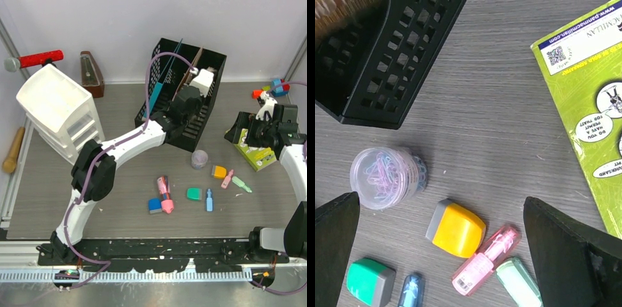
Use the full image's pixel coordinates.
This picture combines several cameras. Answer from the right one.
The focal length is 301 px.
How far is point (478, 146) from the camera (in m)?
0.297
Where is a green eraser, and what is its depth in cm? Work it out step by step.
Position in the image: (370, 281)
Edges: (360, 300), (380, 261)
Apparent span = sqrt((380 - 360)**2 + (300 - 261)**2) = 44 px
Real span ~ 4.7 cm
Distance = focal length * real span / apparent span = 301 * 4.7 / 44 = 32.2 cm
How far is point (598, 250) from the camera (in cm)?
8.0
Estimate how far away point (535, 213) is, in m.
0.130
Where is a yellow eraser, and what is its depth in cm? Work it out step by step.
Position in the image: (455, 229)
Edges: (431, 217), (482, 242)
Apparent span = sqrt((482 - 431)**2 + (242 - 217)**2) = 57 px
Real span ~ 5.4 cm
Distance = focal length * real span / apparent span = 301 * 5.4 / 57 = 28.5 cm
